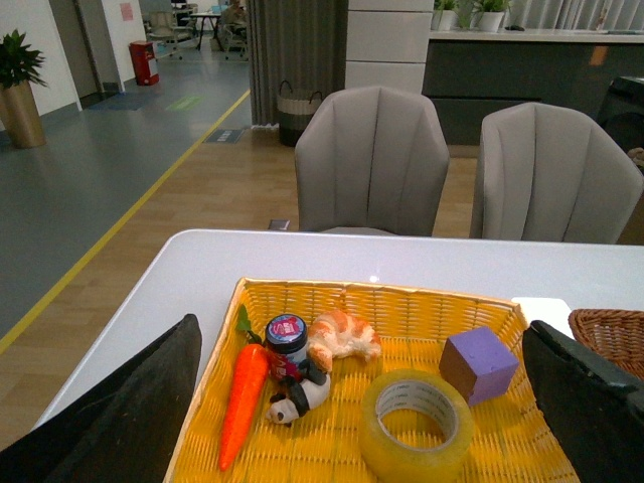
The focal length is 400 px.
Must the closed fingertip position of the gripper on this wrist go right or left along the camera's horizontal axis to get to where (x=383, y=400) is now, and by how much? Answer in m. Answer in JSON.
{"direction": "right", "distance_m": 0.056}

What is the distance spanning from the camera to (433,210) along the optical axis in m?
1.043

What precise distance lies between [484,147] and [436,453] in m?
0.785

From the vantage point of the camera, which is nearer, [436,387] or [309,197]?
[436,387]

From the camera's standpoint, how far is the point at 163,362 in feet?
0.265

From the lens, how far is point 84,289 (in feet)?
5.590

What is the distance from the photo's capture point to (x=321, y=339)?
47.1 centimetres

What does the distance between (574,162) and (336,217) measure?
60.7 cm

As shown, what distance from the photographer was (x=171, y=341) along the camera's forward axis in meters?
0.087

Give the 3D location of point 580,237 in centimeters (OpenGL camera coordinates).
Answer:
(65.0, 2.2, -100.1)

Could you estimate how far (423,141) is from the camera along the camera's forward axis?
100.0cm

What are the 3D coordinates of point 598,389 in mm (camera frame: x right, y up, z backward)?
(52, -27, -75)

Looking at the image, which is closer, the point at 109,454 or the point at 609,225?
the point at 109,454

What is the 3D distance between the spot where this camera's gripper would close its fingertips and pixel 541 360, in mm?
43

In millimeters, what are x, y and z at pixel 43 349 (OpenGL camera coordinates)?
(-993, -369, -1422)

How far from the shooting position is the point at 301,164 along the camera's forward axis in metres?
1.039

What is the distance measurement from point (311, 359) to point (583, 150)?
0.894 meters

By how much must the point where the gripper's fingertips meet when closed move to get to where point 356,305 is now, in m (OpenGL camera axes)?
(0.038, -0.057, -0.436)

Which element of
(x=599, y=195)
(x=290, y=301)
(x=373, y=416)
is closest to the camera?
(x=373, y=416)

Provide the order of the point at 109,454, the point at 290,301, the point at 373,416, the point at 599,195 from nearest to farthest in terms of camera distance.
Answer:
the point at 109,454 → the point at 373,416 → the point at 290,301 → the point at 599,195

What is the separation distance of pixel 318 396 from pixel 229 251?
15.92 inches

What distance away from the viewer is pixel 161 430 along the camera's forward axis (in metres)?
0.081

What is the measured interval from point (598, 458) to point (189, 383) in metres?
0.086

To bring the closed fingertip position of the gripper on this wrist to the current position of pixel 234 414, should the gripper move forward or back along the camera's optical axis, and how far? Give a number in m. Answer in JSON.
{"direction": "forward", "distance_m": 0.311}

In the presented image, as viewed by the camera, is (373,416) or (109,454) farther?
(373,416)

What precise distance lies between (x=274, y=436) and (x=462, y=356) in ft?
0.721

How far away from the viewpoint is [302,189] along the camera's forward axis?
1067mm
